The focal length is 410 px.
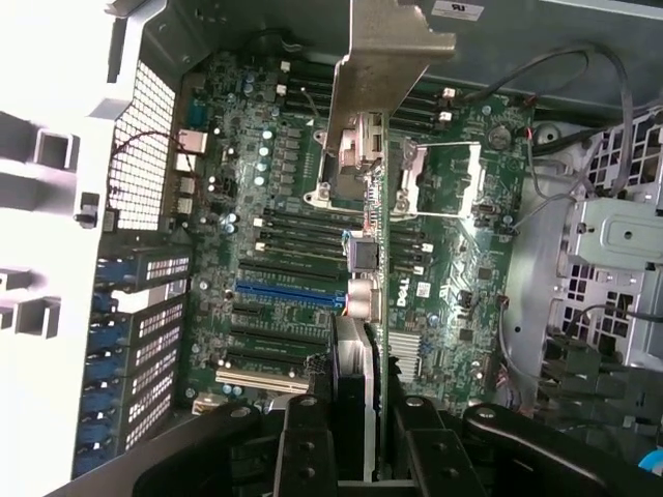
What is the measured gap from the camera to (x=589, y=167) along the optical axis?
1.230ft

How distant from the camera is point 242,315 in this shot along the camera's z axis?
0.37 meters

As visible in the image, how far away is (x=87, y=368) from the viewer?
236mm

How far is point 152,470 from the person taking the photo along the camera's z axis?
81mm

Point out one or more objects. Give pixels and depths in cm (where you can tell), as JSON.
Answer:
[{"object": "gpu", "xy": [382, 312]}, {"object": "processor socket", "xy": [425, 176], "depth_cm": 36.6}, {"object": "motherboard", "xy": [456, 281], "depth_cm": 37.1}]

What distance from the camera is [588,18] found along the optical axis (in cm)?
24.0

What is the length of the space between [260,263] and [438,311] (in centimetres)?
16.7

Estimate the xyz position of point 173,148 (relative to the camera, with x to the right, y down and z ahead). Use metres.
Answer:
(-0.129, -0.086, 0.333)

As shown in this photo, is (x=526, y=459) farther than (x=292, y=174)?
No

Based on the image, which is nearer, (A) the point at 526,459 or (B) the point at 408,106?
(A) the point at 526,459

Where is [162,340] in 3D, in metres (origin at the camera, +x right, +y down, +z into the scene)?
(-0.133, 0.069, 0.322)

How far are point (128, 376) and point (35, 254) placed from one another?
20.1cm

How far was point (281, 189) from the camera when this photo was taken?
0.36 meters

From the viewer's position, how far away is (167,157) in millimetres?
328

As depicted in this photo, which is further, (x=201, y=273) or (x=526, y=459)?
(x=201, y=273)

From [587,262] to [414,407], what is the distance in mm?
249

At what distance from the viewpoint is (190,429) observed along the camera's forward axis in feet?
0.32

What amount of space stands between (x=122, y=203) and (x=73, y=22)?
239 millimetres
